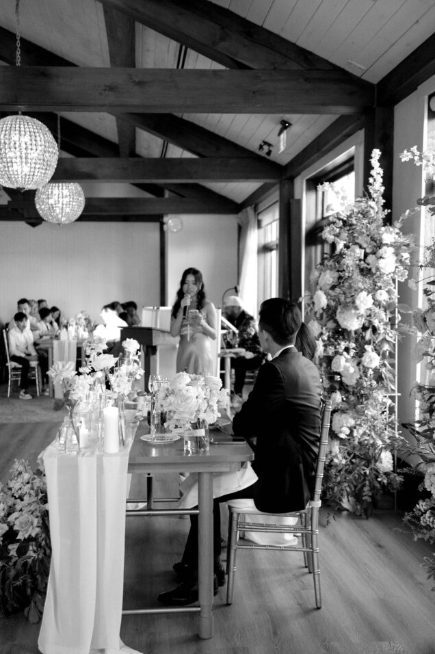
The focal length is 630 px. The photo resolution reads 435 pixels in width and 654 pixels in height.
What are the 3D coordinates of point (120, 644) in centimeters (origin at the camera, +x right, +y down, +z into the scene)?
(-38, 124, 242)

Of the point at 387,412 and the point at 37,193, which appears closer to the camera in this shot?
the point at 387,412

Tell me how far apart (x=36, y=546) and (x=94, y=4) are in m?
4.89

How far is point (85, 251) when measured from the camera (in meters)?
13.0

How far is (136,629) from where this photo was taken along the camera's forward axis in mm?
2596

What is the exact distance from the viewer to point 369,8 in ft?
12.9

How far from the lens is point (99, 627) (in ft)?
7.77

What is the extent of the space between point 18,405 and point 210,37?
5127mm

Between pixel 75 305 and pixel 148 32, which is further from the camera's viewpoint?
pixel 75 305

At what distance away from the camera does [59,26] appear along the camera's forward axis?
6.56m

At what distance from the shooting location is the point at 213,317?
5330 millimetres

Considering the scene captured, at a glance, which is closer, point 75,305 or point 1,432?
point 1,432

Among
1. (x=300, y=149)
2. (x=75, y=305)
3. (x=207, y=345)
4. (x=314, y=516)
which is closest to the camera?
(x=314, y=516)

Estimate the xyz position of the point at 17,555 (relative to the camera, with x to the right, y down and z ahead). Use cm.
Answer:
(-91, 104, 282)

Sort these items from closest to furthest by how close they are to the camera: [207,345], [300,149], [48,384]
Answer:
[207,345], [300,149], [48,384]

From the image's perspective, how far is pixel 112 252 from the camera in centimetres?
1309

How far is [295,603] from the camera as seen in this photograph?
2832 millimetres

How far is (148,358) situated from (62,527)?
4471mm

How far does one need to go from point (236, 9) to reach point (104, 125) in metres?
5.27

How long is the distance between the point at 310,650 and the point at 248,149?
6.52m

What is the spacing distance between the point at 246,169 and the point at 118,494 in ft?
20.2

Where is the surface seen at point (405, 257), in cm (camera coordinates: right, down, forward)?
(114, -42, 381)

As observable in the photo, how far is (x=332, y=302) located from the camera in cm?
392
